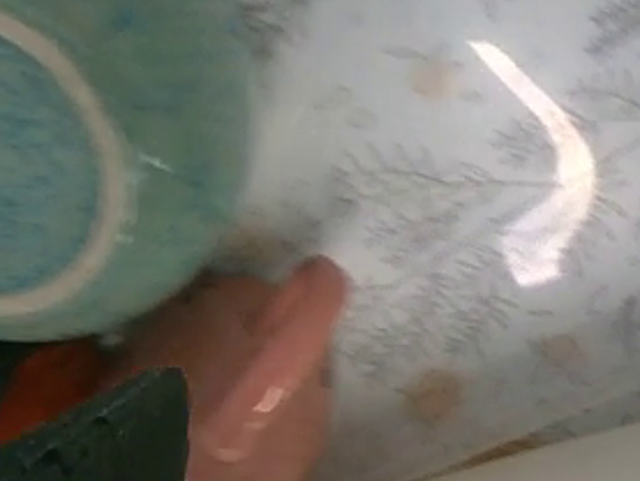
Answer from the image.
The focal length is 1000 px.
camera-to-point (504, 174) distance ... 12 inches
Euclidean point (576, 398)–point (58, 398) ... 6 inches
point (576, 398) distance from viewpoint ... 13 inches
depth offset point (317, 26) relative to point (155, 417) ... 6 inches
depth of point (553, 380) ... 13 inches
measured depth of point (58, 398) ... 11 inches
